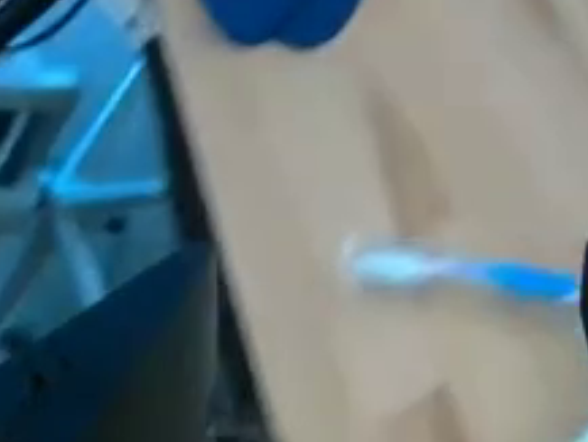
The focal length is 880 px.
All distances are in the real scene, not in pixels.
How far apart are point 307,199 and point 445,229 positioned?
8.9cm

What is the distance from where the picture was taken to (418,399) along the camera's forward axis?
0.411 meters

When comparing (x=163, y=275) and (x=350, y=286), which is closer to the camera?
(x=163, y=275)

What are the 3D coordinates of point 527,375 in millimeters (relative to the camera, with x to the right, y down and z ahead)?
(101, 66, 385)

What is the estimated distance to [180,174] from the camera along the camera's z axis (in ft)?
1.813

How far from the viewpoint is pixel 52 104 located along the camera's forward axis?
4.258ft

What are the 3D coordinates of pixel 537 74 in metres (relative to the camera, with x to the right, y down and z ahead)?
(0.120, -0.072, 0.423)

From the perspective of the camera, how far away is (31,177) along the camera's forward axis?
1361 mm

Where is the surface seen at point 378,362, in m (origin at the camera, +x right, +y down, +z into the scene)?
(0.041, 0.067, 0.430)

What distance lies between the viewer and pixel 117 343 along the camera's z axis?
78 mm

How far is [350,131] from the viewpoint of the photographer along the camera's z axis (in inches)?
18.94

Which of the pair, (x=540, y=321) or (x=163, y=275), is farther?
(x=540, y=321)

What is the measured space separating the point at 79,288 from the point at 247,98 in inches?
48.26

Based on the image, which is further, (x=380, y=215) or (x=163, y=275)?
(x=380, y=215)

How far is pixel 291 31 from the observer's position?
0.527 m

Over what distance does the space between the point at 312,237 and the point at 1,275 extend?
168.0 centimetres

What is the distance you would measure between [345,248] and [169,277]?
369 millimetres

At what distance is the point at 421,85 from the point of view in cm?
46.3

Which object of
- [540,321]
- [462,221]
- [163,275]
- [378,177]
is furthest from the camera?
[378,177]

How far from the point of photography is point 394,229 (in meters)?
0.446

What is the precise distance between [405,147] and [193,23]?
20.6cm

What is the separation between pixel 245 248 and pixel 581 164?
195 millimetres

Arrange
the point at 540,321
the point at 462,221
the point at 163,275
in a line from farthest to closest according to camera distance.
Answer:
the point at 462,221 → the point at 540,321 → the point at 163,275
